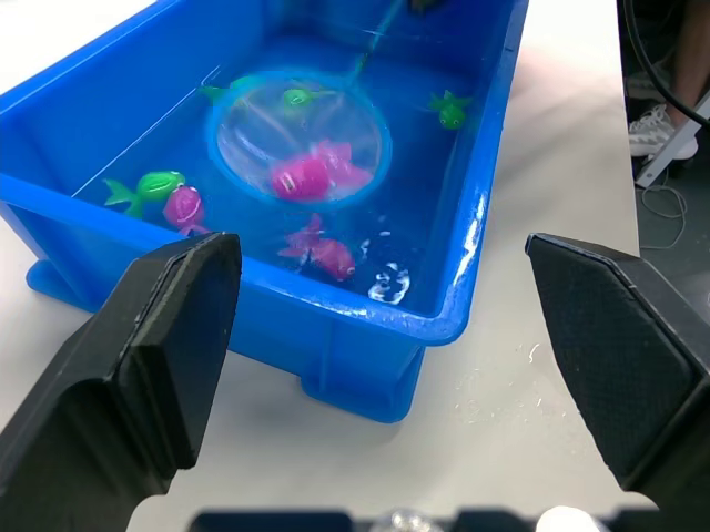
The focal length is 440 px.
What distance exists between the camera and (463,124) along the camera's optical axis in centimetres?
25.2

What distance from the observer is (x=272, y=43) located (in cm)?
29.1

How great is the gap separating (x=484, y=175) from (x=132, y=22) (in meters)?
0.172

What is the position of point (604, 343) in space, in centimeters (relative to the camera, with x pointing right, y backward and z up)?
(4.1, -7.0, -1.3)

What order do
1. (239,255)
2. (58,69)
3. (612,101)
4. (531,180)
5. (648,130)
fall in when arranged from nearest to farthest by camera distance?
(239,255) < (58,69) < (531,180) < (612,101) < (648,130)

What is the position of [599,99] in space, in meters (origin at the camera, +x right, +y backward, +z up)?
(0.205, -0.353, 0.139)

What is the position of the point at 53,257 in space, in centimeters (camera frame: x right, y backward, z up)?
(-10.5, -15.2, 0.3)

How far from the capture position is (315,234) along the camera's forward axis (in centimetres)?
19.3

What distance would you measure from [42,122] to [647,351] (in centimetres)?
20.1

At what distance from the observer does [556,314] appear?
88 millimetres

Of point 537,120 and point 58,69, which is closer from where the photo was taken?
point 58,69

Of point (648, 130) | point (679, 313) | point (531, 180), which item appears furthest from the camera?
point (648, 130)

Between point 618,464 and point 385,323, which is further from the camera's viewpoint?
point 385,323

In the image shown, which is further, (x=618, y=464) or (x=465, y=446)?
(x=465, y=446)

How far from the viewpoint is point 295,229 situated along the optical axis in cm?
19.2

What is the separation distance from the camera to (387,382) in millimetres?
153

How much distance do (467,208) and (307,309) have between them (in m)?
0.064

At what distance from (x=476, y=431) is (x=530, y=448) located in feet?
0.074

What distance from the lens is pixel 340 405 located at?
0.164 m

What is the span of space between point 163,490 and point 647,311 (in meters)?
0.077

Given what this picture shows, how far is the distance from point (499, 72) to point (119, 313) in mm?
200

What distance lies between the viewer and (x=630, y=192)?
286 millimetres

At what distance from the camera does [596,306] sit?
0.238ft
